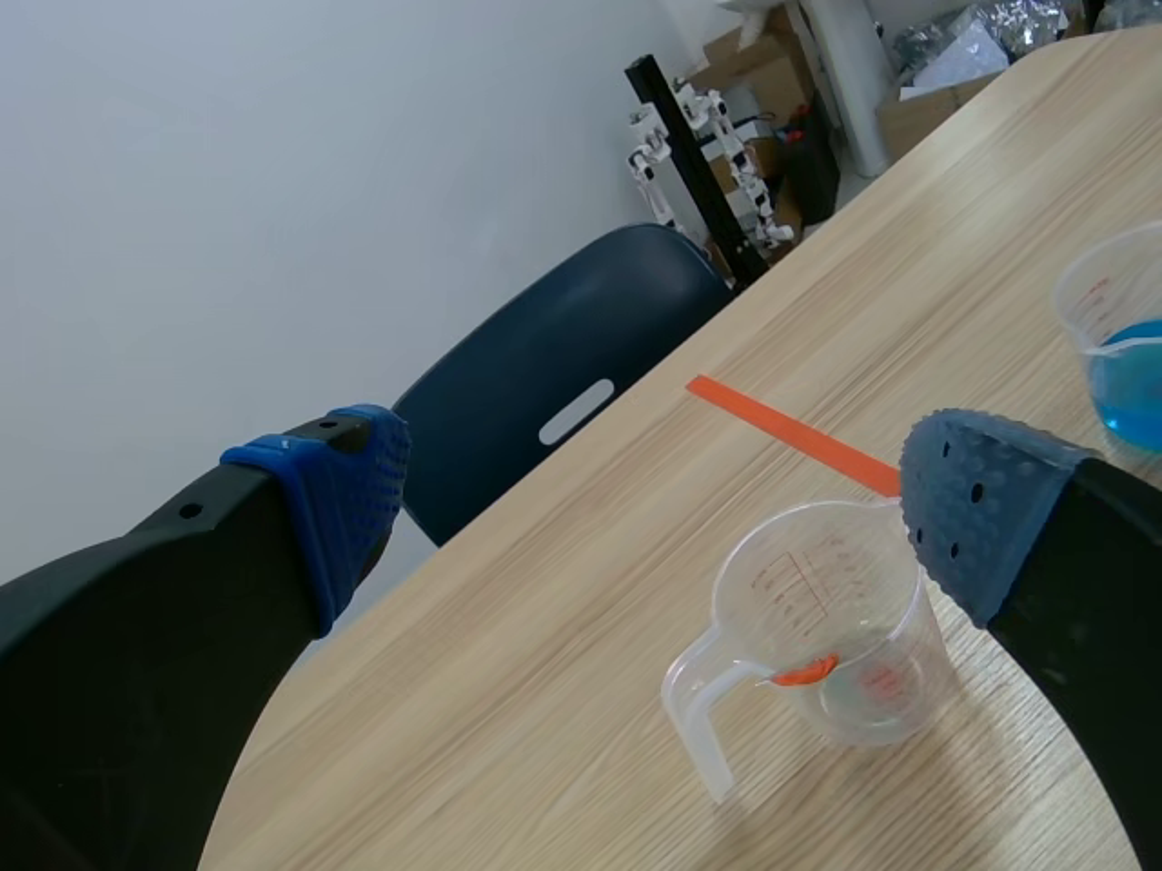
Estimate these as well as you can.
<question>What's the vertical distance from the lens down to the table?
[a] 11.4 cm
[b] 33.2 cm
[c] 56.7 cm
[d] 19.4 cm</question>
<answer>[b]</answer>
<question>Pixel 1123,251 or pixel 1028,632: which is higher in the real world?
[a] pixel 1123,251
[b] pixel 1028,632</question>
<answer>[b]</answer>
